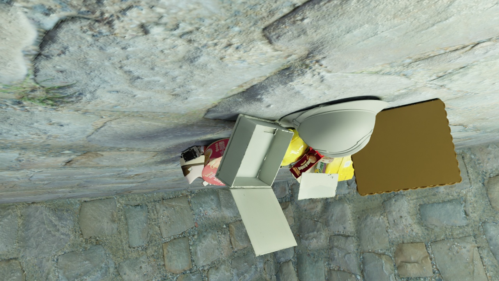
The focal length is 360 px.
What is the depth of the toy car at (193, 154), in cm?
117.3
